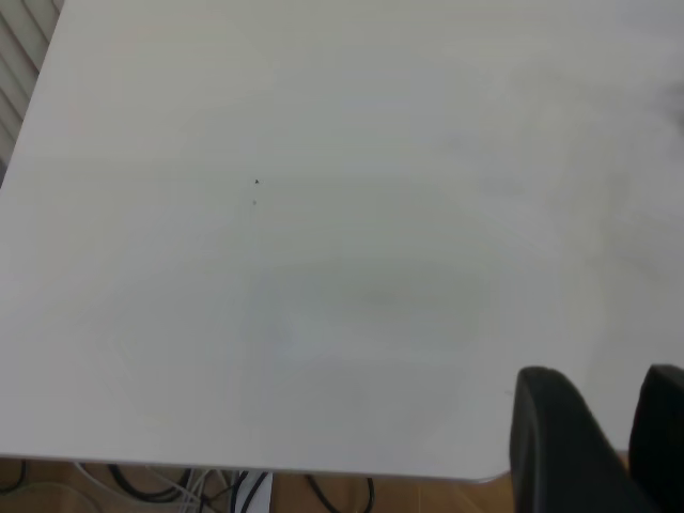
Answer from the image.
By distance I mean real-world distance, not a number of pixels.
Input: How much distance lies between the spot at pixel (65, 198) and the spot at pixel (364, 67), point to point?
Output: About 11.4 inches
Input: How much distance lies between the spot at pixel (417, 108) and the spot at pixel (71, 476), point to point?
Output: About 40.8 inches
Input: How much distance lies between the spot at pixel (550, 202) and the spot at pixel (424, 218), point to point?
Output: About 4.1 inches
